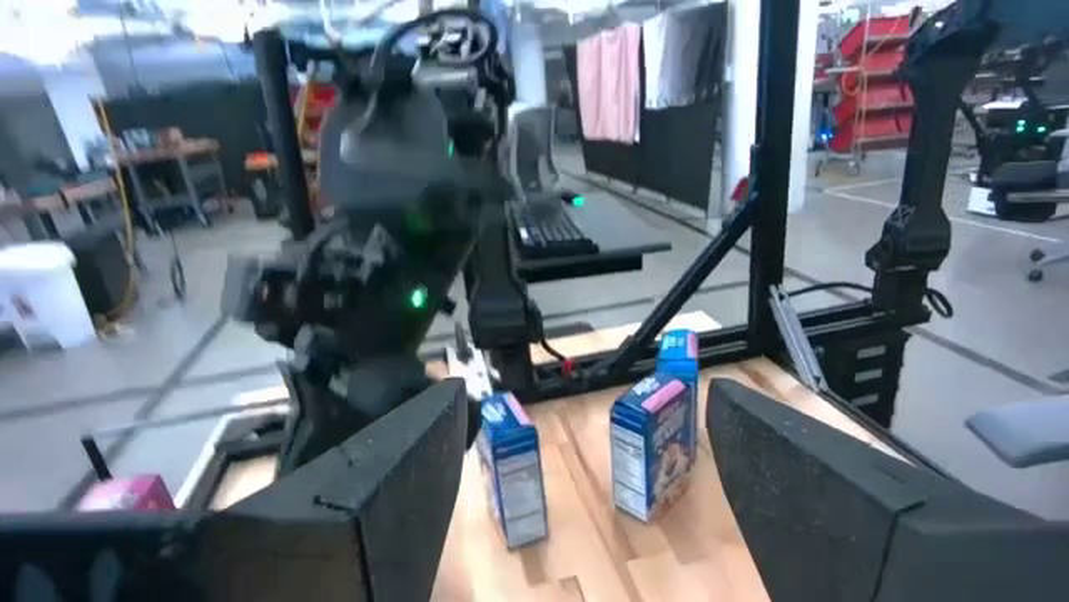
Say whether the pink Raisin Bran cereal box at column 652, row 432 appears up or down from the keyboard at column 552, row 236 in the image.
Down.

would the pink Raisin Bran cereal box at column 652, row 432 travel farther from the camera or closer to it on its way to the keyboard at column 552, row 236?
Farther.

